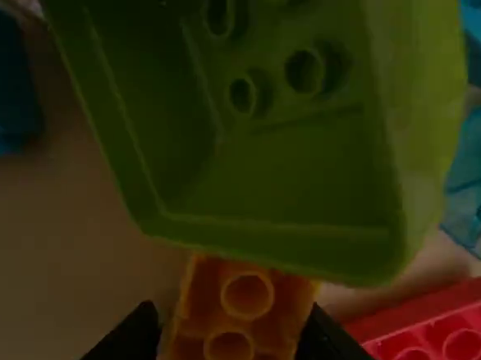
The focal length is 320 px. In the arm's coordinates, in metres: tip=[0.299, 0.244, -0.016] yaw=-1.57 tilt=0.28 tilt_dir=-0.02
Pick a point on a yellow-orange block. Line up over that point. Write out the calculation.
Yellow-orange block: pixel (238, 328)
Spot straight below the gripper: (227, 316)
Gap right in the image ~ 0.003 m
Gap up in the image ~ 0.008 m, after correcting for the viewing angle (in raw pixels, the point is below the landing spot)
Image right, in the arm's axes = (cos(yaw), sin(yaw)) = (cos(-1.57), sin(-1.57)) = (0.001, -1.000)
Image up, in the arm's axes = (-sin(yaw), cos(yaw)) = (1.000, 0.001)
Move = gap right * image right + gap up * image up = 0.003 * (0.001, -1.000) + 0.008 * (1.000, 0.001) = (0.008, -0.003) m
Goal = tip + move = (0.299, 0.244) + (0.008, -0.003) = (0.307, 0.241) m
Distance to move = sqrt(0.008**2 + (-0.003)**2) = 0.009 m
Lined up before moving (within 0.02 m)? 0.009 < 0.02, so yes
